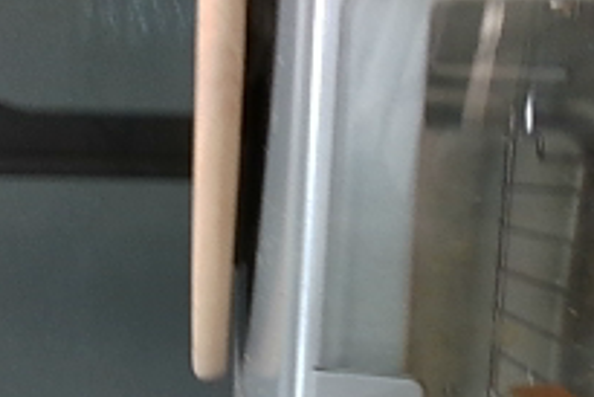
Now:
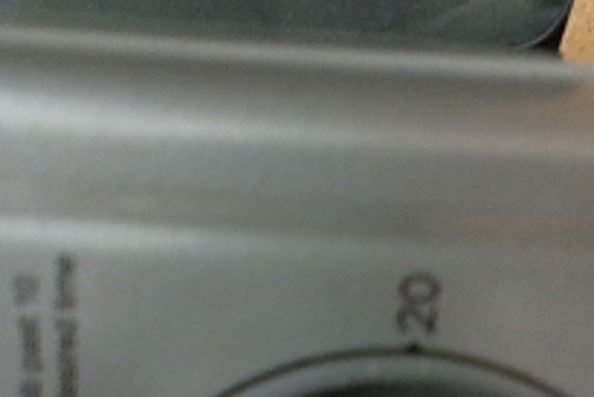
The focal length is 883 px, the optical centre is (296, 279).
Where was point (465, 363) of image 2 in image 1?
out of view
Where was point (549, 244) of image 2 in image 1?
out of view
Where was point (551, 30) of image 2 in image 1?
out of view
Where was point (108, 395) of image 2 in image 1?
out of view
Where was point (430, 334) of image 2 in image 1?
out of view
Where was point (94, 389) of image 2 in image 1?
out of view
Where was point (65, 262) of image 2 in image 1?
out of view
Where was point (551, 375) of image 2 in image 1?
out of view
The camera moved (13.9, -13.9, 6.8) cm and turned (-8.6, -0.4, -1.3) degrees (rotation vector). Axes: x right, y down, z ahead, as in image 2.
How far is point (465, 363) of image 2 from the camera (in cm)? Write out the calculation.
Same point in image 1: out of view, so can't triangulate
Depth by eye: about 6.0 cm
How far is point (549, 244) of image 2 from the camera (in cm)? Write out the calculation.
Same point in image 1: out of view, so can't triangulate
Depth by eye: about 5.8 cm
